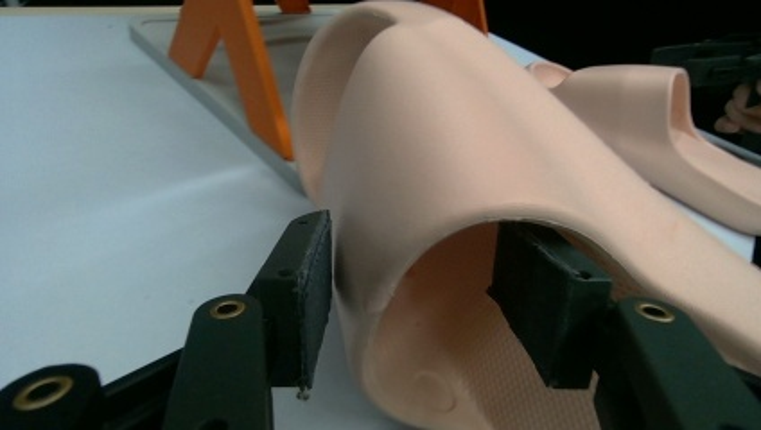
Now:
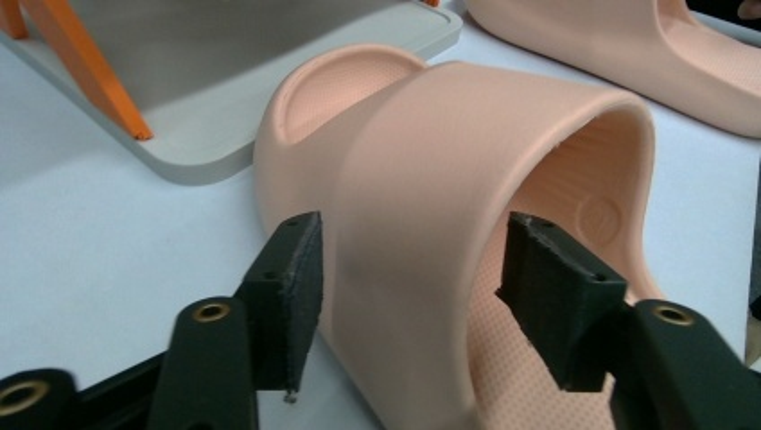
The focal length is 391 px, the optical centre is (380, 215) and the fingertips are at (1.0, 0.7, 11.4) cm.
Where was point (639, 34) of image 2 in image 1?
[654, 140]
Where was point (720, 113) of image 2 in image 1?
[726, 213]
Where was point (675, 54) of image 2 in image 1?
[686, 161]
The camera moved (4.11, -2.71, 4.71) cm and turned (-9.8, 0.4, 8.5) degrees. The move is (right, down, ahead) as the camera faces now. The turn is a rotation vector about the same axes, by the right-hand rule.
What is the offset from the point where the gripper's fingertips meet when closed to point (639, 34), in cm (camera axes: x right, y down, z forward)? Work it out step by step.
Match in image 1: (654, 140)
Lens distortion: small
Corrected for the turn = (654, 140) rotated by (9.8, -0.4, -8.5) degrees = (646, 26)
Disparity in y = 26 − 34 = -8 px, too small to triangulate
Estimated depth ≈ 25.2 cm
Right of the camera ≈ 16.9 cm
Down from the camera ≈ -11.8 cm
From the fingertips = (right, down, depth) − fingertips = (16.9, -11.8, 25.2) − (1.0, 0.7, 11.4) = (15.9, -12.5, 13.8) cm
Is that point where the fingertips would close? no
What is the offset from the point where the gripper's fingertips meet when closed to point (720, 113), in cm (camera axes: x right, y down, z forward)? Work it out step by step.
Match in image 1: (726, 213)
Lens distortion: small, but the point shifts too little to triangulate reliably
Estimated depth ≈ 25.1 cm
Right of the camera ≈ 22.1 cm
Down from the camera ≈ -6.6 cm
From the fingertips = (right, down, depth) − fingertips = (22.1, -6.6, 25.1) − (1.0, 0.7, 11.4) = (21.1, -7.3, 13.7) cm
Is that point where the fingertips would close? no
